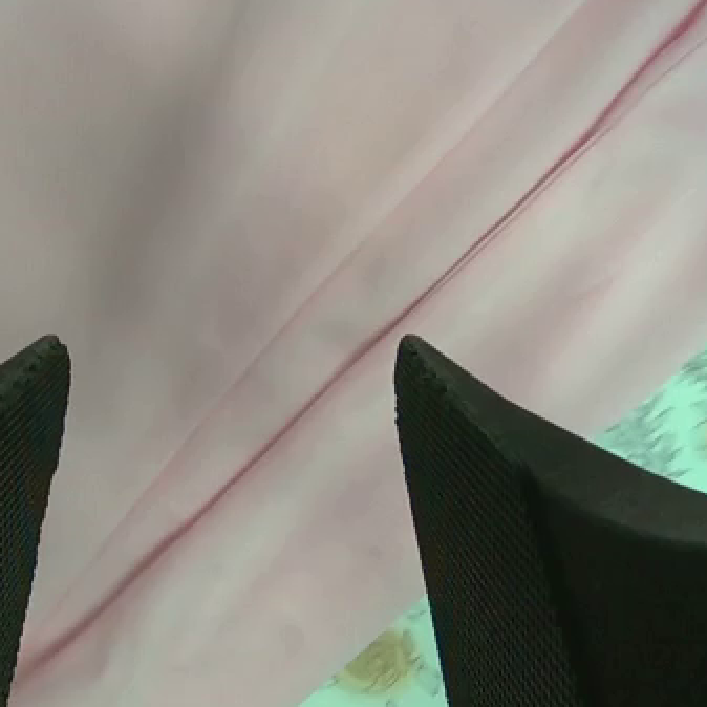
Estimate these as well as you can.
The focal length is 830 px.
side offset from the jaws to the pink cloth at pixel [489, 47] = right 3 inches
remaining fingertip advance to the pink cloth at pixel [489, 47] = 4 inches
